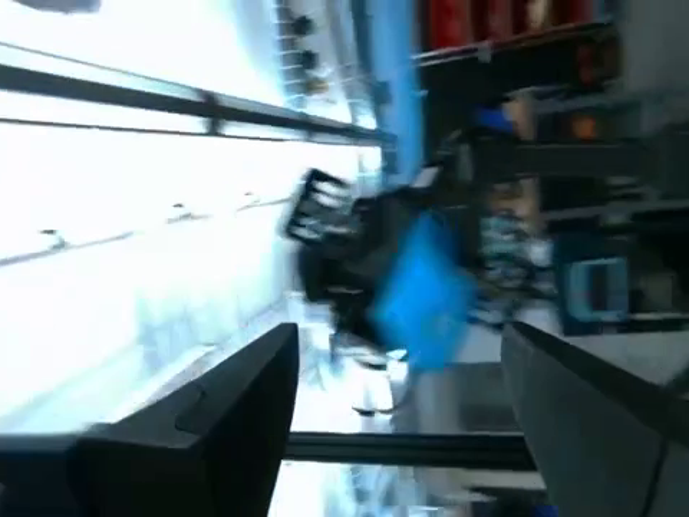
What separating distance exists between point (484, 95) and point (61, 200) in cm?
352.1

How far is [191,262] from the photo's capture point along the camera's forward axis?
305.9 centimetres

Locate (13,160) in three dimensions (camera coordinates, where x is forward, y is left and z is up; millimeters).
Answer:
(1960, 1385, 411)

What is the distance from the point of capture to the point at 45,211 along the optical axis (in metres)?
2.086

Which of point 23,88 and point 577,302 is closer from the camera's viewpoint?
point 23,88

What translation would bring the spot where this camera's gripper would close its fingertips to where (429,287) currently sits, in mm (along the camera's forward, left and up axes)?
(161, -37, 2)

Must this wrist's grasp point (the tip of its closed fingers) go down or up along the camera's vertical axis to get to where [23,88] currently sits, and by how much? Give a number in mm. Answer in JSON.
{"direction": "up", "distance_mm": 477}

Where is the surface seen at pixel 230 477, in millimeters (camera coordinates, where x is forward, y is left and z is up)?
(65, 16, -31)

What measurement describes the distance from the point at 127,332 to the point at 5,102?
1.566 m

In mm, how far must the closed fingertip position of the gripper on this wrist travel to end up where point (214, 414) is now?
55

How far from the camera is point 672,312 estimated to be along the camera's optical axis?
2379 millimetres

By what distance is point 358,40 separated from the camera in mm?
4622

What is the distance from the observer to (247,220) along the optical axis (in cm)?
369.8

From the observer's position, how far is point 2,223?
1.904 meters

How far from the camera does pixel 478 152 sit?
1.918 ft

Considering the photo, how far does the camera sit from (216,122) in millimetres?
2135

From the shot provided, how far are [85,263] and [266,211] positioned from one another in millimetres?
1847

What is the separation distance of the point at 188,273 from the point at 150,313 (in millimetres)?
409

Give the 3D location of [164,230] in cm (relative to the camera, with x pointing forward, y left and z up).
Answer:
(283.6, 109.1, 16.9)

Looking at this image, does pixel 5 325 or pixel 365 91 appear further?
pixel 365 91

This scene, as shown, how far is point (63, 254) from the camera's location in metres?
2.181

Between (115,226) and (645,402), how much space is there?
107.21 inches

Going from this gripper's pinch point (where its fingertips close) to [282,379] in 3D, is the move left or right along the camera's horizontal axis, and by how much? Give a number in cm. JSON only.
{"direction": "left", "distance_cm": 2.4}

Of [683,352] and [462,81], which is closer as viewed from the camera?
[683,352]

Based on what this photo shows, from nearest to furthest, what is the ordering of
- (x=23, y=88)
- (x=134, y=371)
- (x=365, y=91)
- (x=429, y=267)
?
(x=429, y=267), (x=23, y=88), (x=134, y=371), (x=365, y=91)

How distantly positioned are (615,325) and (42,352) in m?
2.776

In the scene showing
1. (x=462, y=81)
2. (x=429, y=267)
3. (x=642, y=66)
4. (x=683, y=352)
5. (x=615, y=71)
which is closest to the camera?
(x=429, y=267)
